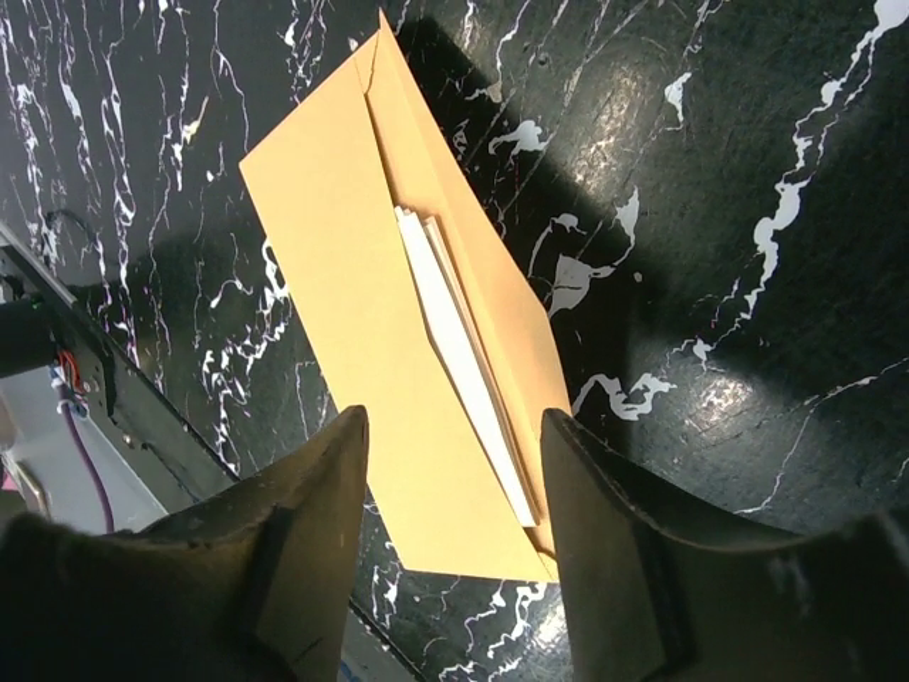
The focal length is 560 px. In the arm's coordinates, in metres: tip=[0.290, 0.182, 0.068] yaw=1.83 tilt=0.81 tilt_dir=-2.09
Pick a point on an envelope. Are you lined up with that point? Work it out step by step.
Envelope: pixel (358, 152)
Spot straight below the gripper: (549, 361)
Error right in the image ≈ -0.089 m
Error up in the image ≈ 0.067 m
Image right, in the arm's axes = (cos(yaw), sin(yaw)) = (cos(1.83), sin(1.83)) = (-0.256, 0.967)
Image up, in the arm's axes = (-sin(yaw), cos(yaw)) = (-0.967, -0.256)
Move = error right * image right + error up * image up = -0.089 * (-0.256, 0.967) + 0.067 * (-0.967, -0.256) = (-0.042, -0.103) m
New position = tip + move = (0.290, 0.182) + (-0.042, -0.103) = (0.248, 0.079) m
Length of the move = sqrt((-0.042)^2 + (-0.103)^2) = 0.111 m
Lined up (within 0.02 m)? 0.111 >= 0.02, so no
